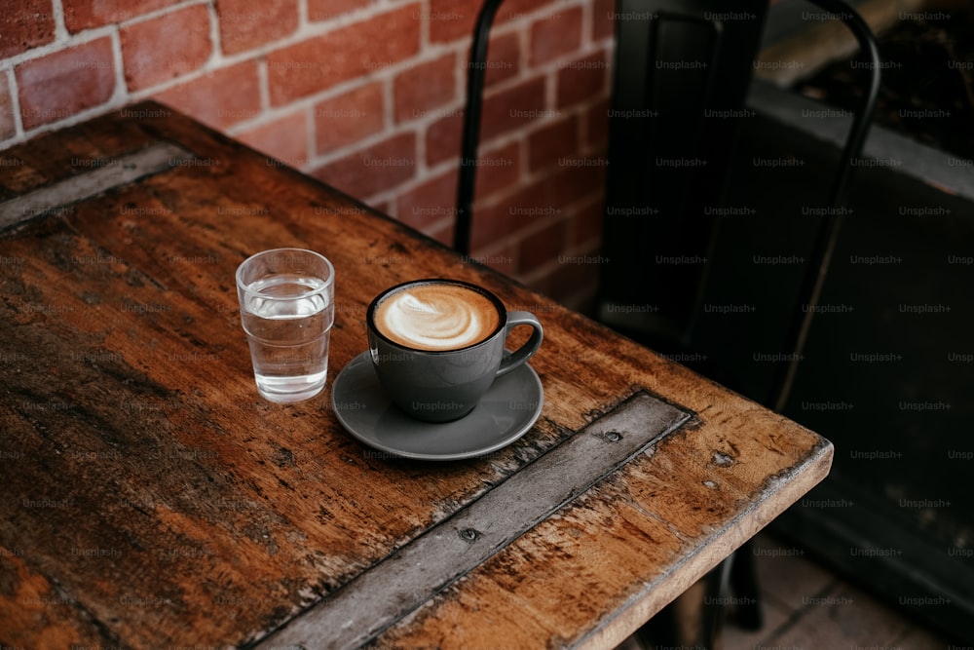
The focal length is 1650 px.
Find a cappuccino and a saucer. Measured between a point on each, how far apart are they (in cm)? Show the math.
Cappuccino: pixel (436, 316), depth ≈ 111.3 cm
Saucer: pixel (429, 436), depth ≈ 109.2 cm
Gap in the image plane ≈ 7.9 cm
Depth gap = 111.3 - 109.2 = 2.1 cm
Distance = sqrt(gap in the image plane^2 + depth gap^2) = sqrt(7.9^2 + 2.1^2) = 8.2 cm
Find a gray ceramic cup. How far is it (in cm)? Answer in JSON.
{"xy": [447, 367], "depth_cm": 107.0}
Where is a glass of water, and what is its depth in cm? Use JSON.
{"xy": [287, 321], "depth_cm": 112.2}
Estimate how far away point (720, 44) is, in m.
1.59
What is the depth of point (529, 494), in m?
1.06
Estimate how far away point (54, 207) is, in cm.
132.1
